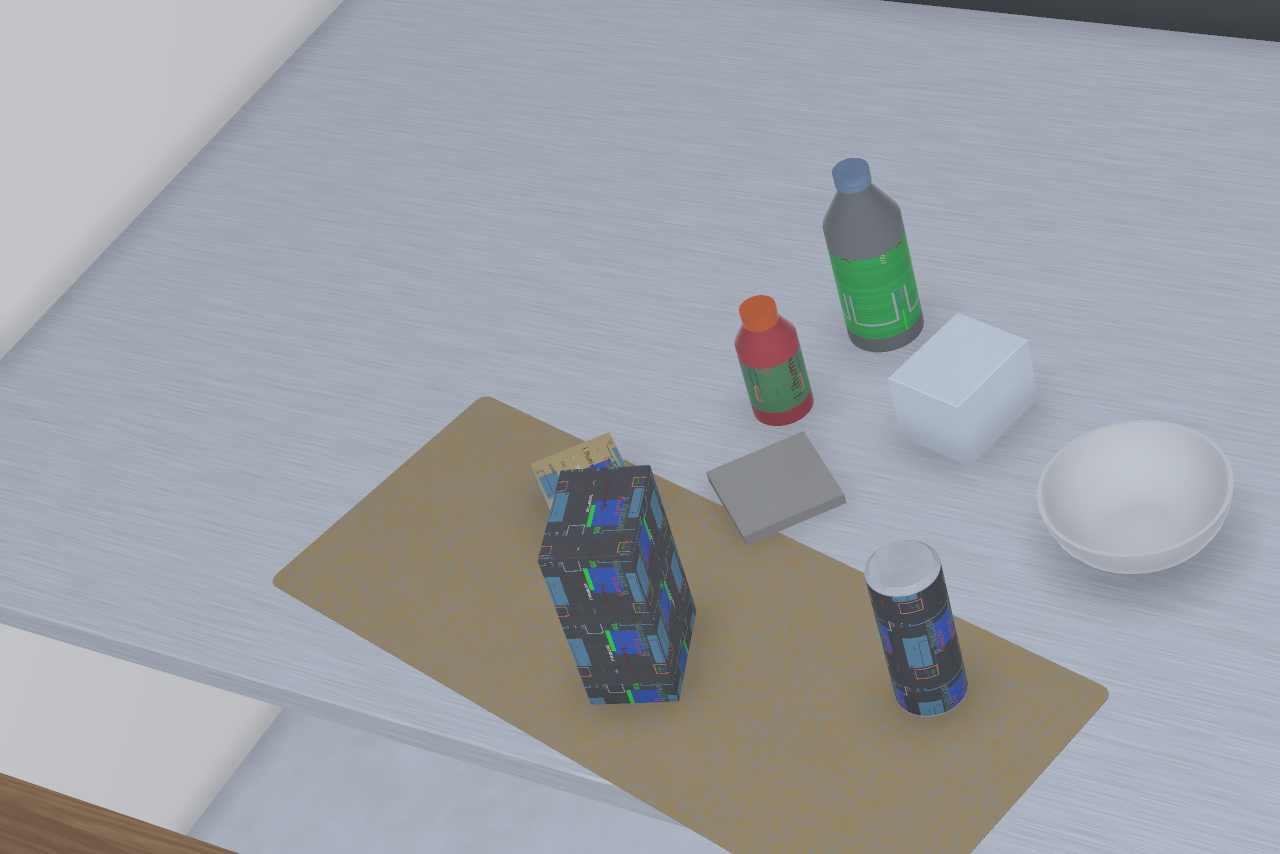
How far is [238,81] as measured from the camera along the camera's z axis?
2.649m

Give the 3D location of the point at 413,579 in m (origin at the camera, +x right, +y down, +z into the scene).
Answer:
(-0.182, 0.123, 2.069)

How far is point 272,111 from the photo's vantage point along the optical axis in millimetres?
2640

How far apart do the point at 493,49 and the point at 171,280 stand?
0.422m

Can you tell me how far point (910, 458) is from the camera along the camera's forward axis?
2038 millimetres

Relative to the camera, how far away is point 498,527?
209.1 cm

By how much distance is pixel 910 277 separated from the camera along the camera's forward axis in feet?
6.924

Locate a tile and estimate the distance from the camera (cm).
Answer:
[775, 487], 203.4 cm

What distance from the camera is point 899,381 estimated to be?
2.009 m

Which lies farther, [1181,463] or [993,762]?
[1181,463]

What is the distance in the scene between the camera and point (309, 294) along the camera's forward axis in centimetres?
239.0

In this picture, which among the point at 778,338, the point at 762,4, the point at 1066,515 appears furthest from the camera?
the point at 762,4

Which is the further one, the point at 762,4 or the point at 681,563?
the point at 762,4

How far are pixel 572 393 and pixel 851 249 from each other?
11.18 inches

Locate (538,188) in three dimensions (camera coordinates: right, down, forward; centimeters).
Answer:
(-9.6, -22.5, 242.9)

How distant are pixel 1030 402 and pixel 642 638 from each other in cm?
40.0

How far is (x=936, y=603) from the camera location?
5.789 ft

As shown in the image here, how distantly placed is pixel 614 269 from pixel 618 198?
105 millimetres
